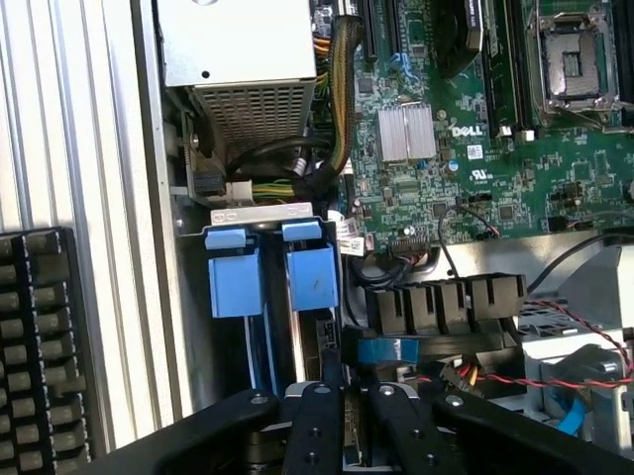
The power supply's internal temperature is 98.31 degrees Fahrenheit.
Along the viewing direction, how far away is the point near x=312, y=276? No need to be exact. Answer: 7 in.
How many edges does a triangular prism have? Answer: A triangular prism has nine edges.
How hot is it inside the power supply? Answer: 98.31 degrees Fahrenheit
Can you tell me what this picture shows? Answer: It shows an opened computer with a green circuit board, a metal power supply, blue plastic parts and bundles of wires, seen from above a black robot gripper, with part of a keyboard at the left.
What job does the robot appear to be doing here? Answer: It seems to be working on the inside of an opened desktop computer, perhaps taking it apart.
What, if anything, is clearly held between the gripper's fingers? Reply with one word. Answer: Nothing
